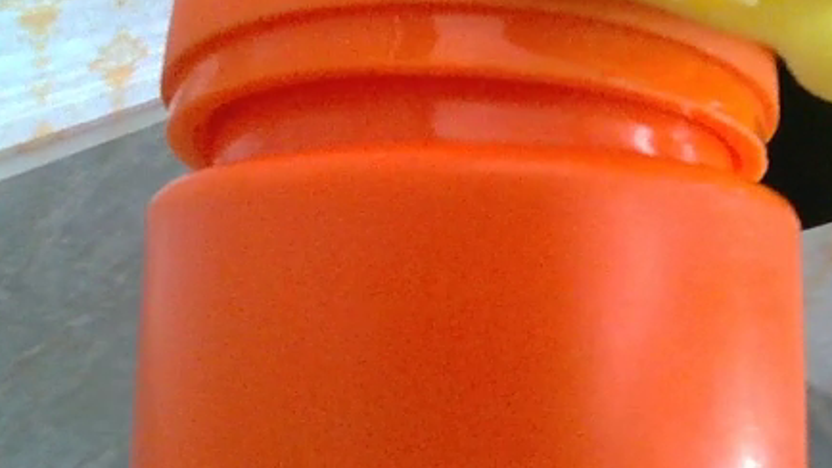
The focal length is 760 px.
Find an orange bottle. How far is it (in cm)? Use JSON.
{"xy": [472, 422], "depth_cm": 4.8}
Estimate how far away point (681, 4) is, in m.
0.047
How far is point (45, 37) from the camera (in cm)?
53.0
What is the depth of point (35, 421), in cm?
37.4
